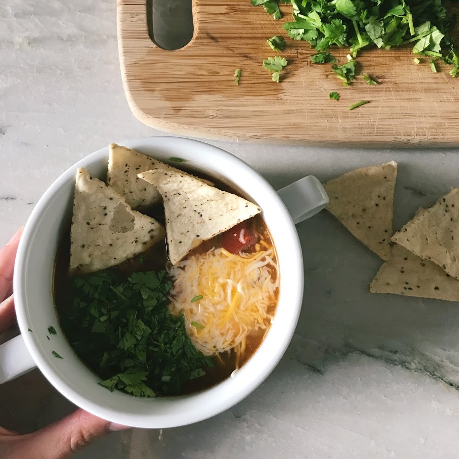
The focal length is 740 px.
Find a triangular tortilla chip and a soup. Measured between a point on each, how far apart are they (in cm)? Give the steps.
Triangular tortilla chip: pixel (195, 211), depth ≈ 32.7 cm
Soup: pixel (170, 302), depth ≈ 33.6 cm
Offset in the image plane ≈ 4.3 cm
Depth offset = 33.6 - 32.7 = 0.9 cm
Straight-line distance = √(offset in the image plane² + depth offset²) = √(4.3² + 0.9²) = 4.4 cm
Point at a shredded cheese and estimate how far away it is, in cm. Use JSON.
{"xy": [225, 296], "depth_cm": 33.2}
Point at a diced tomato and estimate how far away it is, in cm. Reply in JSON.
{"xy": [238, 238], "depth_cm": 33.9}
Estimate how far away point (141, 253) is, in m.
0.339
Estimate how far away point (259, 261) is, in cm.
33.6
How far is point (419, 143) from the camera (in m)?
0.368
